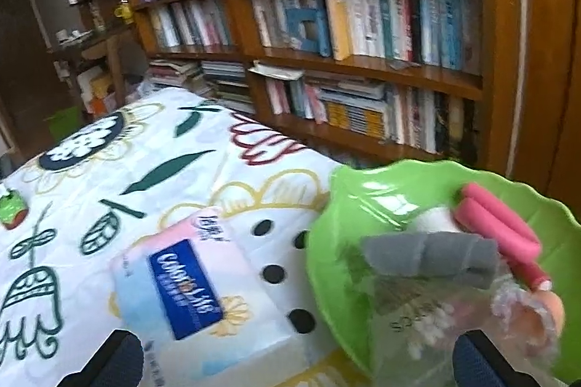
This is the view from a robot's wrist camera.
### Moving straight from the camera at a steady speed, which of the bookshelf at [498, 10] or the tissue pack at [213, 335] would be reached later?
the bookshelf

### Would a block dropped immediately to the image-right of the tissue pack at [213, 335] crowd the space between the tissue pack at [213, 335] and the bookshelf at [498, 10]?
yes

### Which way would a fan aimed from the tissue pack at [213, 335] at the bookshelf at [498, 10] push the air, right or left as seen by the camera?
right

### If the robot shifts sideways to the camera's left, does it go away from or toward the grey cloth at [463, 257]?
away from

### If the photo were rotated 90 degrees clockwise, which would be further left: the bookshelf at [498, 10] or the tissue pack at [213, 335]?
the tissue pack

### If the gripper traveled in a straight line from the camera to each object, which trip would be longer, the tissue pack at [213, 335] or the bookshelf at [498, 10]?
the bookshelf

